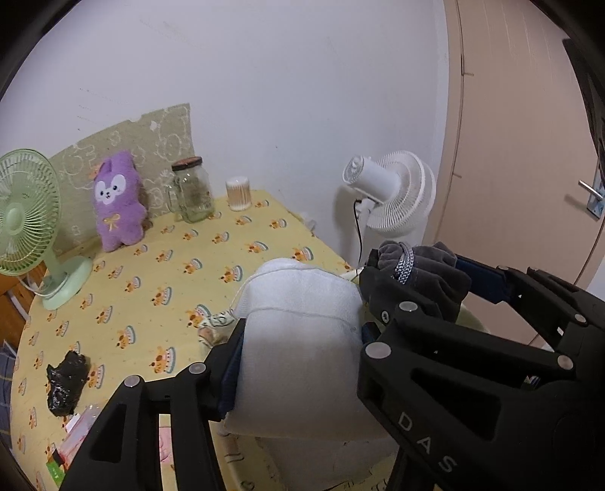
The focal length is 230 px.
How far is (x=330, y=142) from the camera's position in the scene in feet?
2.159

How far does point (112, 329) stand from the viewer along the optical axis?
0.243 m

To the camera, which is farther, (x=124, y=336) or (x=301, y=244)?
(x=301, y=244)

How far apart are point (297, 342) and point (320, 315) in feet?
0.057

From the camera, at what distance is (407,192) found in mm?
589

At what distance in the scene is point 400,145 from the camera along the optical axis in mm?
793

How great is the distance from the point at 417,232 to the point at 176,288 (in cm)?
116.8

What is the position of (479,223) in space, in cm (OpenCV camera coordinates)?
(77.7, -18.0, 81.6)

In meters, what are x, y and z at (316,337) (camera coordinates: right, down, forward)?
(0.005, 0.030, 0.091)

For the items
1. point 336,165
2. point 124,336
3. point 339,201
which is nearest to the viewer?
point 124,336

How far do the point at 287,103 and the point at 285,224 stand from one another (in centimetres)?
36.7

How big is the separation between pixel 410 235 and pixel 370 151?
56.1 cm

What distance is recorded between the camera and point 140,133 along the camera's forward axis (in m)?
0.385

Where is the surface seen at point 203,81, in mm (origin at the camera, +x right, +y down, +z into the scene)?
(-243, -440, 390)

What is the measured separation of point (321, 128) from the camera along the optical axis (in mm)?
617

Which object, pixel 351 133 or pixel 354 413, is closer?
pixel 354 413

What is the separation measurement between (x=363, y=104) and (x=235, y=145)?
0.446 meters

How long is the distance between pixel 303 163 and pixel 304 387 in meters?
0.677

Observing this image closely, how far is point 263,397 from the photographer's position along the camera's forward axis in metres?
0.076

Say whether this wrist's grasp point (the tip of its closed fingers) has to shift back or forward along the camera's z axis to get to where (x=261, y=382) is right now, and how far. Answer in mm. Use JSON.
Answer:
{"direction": "back", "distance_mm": 52}

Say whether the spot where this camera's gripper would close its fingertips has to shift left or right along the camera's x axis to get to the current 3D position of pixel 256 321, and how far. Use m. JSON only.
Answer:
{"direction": "left", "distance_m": 0.020}

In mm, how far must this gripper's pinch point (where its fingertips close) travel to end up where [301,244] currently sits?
277

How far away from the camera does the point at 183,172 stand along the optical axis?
1.348 feet

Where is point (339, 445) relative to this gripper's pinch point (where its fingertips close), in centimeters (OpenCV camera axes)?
(2.6, 10.3, 0.5)

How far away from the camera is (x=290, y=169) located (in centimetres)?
65.0

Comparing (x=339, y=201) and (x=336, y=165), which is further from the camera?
(x=339, y=201)

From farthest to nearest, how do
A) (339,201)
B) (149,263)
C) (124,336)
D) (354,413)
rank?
(339,201) > (149,263) > (124,336) > (354,413)
